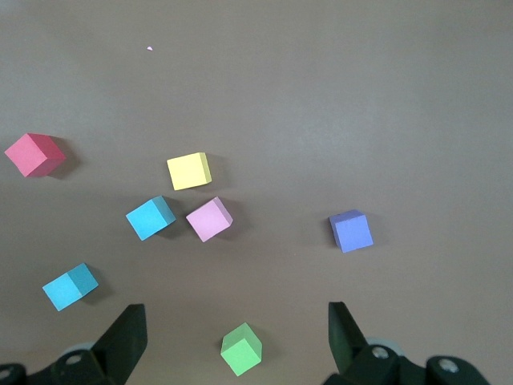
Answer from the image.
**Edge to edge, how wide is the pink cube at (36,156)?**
Roughly 82 mm.

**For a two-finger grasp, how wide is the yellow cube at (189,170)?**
The yellow cube at (189,170): about 69 mm.

